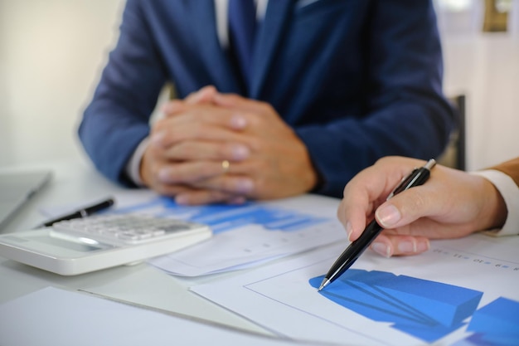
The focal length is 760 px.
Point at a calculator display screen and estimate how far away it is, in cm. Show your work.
Location: (70, 243)
Opposite edges: (32, 238), (110, 246)
Size in pixels = √((110 − 32)² + (246 − 238)²) = 78 px
Physical size ≈ 6.1 cm
Distance = focal length × physical size ÷ size in pixels = 760 × 6.1 ÷ 78 = 59.4 cm
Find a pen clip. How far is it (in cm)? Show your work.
Location: (401, 183)
Opposite edges: (386, 200), (417, 168)
Size in pixels = √((417 − 386)² + (200 − 168)²) = 45 px
Physical size ≈ 3.5 cm
Distance = focal length × physical size ÷ size in pixels = 760 × 3.5 ÷ 45 = 59.1 cm
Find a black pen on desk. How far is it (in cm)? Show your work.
Location: (374, 226)
Opposite edges: (319, 289), (432, 158)
Size in pixels = √((432 − 319)² + (289 − 158)²) = 173 px
Physical size ≈ 12.4 cm
Distance = focal length × physical size ÷ size in pixels = 760 × 12.4 ÷ 173 = 54.5 cm
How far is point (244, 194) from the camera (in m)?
0.809
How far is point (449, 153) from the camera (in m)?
0.879
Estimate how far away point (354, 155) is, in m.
0.847
